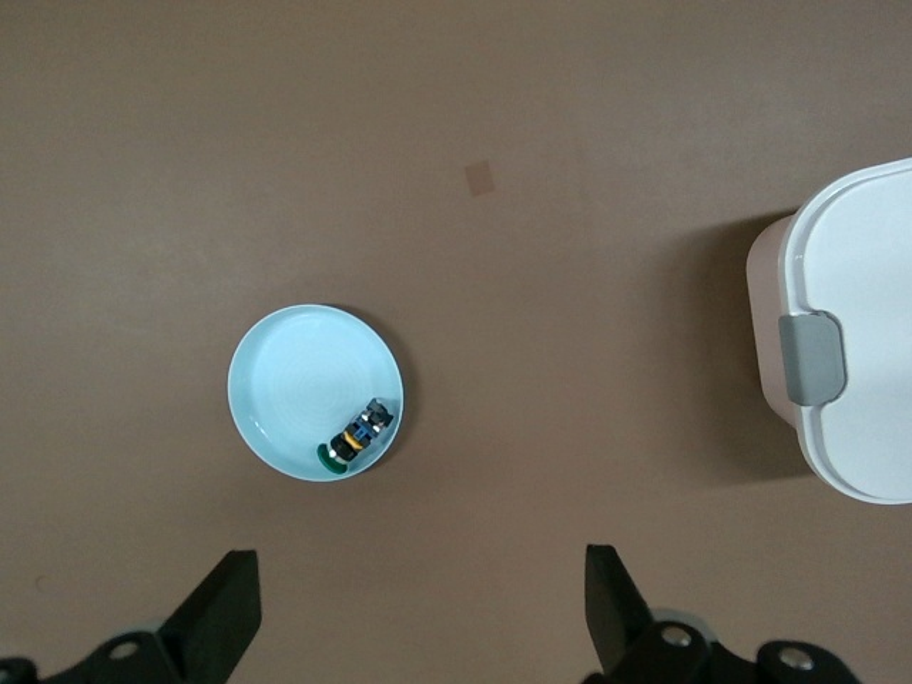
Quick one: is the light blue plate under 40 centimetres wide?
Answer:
yes
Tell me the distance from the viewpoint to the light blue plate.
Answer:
57.6 centimetres
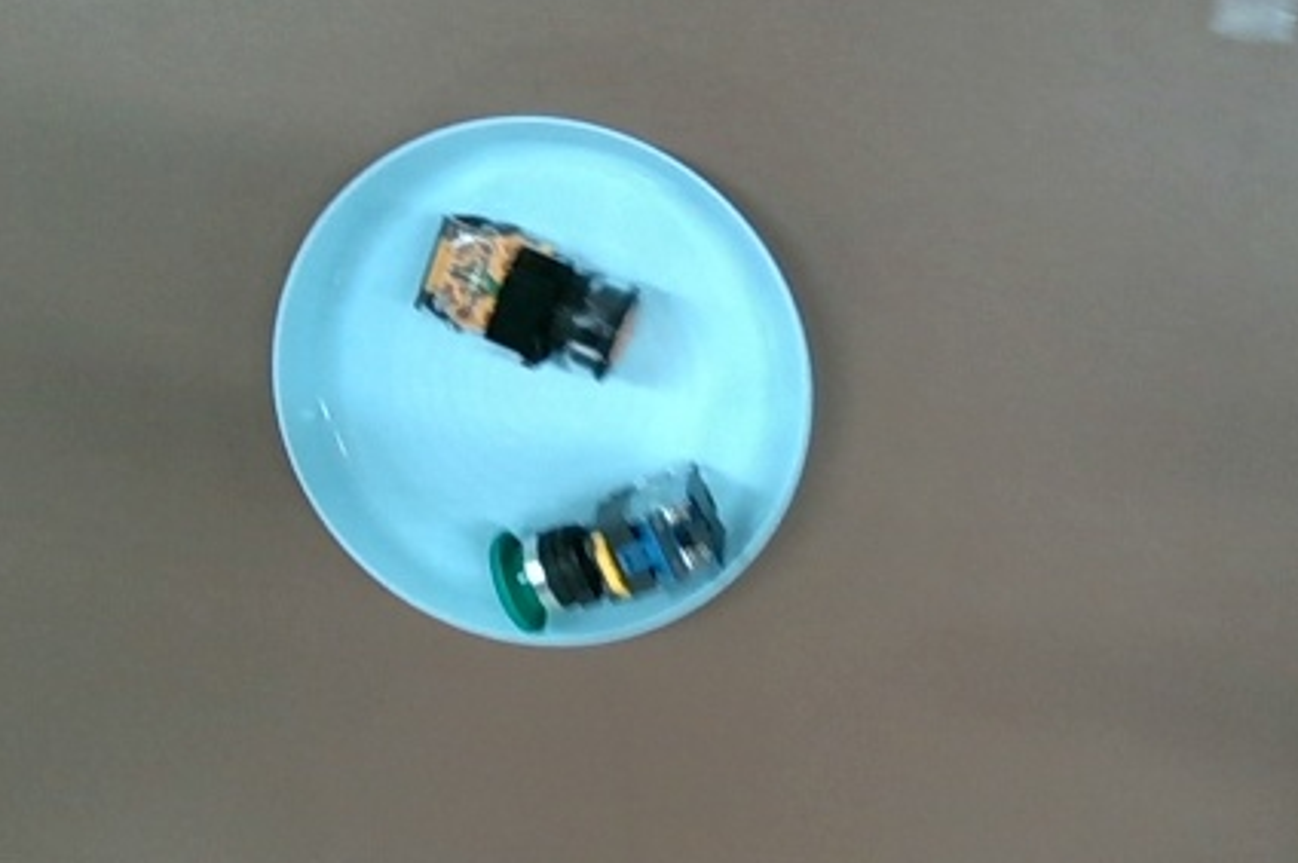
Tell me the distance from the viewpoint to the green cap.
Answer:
41.7 centimetres
